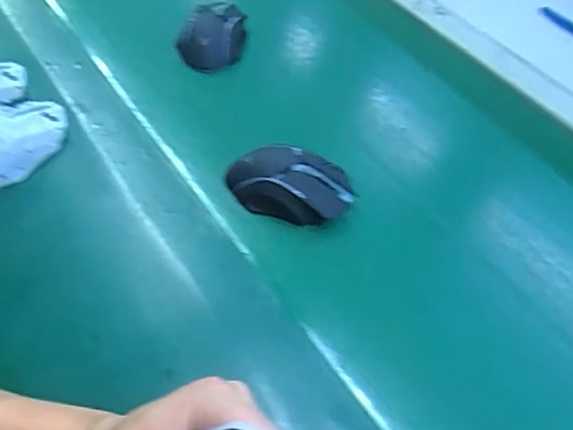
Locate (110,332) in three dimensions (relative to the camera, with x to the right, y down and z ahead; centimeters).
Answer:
(-13.2, 8.8, 39.7)

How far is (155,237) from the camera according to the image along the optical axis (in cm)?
46.2

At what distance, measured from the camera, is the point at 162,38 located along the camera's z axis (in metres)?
0.617

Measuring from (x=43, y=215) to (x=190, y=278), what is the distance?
144 millimetres

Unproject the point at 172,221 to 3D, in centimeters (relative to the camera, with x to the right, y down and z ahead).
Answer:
(-10.1, 0.6, 47.1)

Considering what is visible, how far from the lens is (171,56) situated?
0.602 m

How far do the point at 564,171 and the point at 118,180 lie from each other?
0.468 meters

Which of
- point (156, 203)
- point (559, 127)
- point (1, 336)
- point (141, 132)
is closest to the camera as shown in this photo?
point (1, 336)

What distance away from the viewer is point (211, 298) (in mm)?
427

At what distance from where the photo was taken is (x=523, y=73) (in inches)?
25.88

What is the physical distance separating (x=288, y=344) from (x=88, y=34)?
0.465m

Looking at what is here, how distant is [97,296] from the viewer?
415 mm

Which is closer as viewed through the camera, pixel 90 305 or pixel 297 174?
pixel 90 305

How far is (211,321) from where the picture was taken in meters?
0.414

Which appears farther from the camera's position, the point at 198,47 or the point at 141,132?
the point at 198,47

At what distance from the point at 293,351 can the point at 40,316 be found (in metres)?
0.191

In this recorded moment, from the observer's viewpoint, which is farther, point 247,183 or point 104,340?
point 247,183

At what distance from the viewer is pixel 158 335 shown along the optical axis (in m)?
0.400

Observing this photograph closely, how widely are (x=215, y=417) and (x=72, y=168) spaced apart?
327 mm

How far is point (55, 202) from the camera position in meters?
0.472

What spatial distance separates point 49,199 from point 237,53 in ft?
0.907

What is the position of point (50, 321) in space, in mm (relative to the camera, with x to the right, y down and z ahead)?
(-177, 80, 396)

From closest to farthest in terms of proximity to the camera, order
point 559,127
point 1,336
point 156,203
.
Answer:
point 1,336
point 156,203
point 559,127
